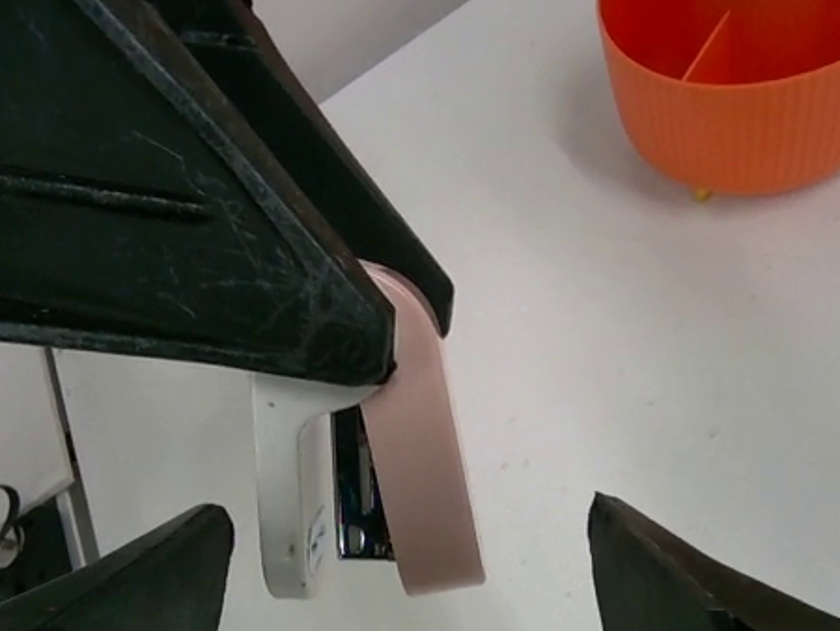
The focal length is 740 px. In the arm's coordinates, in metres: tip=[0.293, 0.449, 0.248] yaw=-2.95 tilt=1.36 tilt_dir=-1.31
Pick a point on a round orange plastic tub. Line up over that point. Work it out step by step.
Round orange plastic tub: pixel (723, 60)
Spot straight below the gripper: (409, 517)
Gap right in the picture ≈ 0.105 m
Gap up in the picture ≈ 0.251 m
Picture right, in the arm's axes = (cos(yaw), sin(yaw)) = (cos(-2.95), sin(-2.95)) = (-0.982, -0.190)
Picture up, in the arm's axes = (-sin(yaw), cos(yaw)) = (0.190, -0.982)
Move = gap right * picture right + gap up * picture up = 0.105 * (-0.982, -0.190) + 0.251 * (0.190, -0.982) = (-0.055, -0.266) m
New position = tip + move = (0.293, 0.449) + (-0.055, -0.266) = (0.238, 0.183) m
Length of the move = sqrt((-0.055)^2 + (-0.266)^2) = 0.272 m
Lined up before the move (within 0.02 m)? 0.272 >= 0.02, so no
